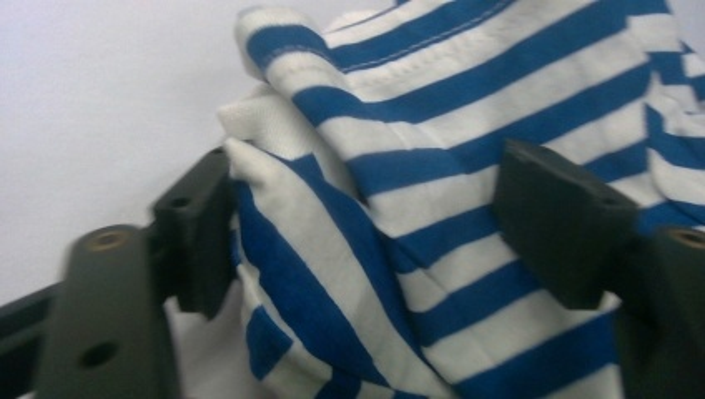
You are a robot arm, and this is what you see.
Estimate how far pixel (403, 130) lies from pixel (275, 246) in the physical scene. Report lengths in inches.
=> About 1.5 in.
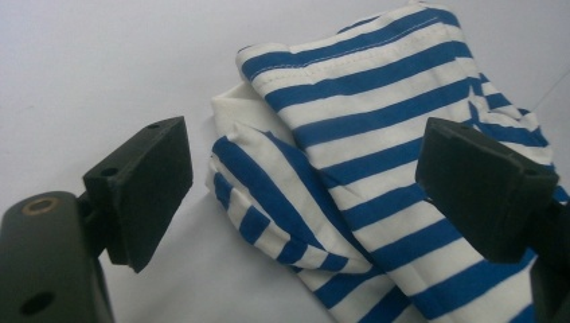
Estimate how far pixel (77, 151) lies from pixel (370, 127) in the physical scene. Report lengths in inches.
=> About 5.1 in.
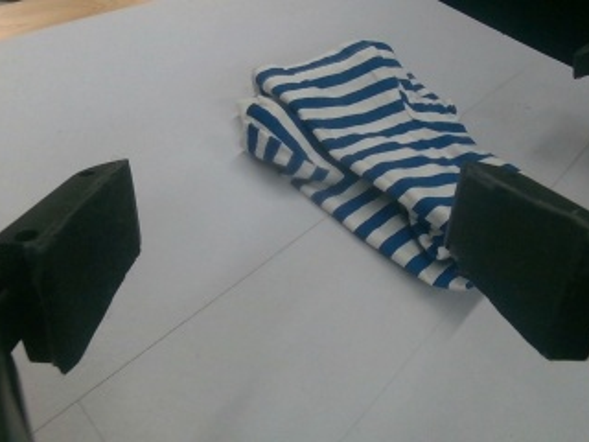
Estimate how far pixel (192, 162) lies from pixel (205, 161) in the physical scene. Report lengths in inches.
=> About 0.4 in.
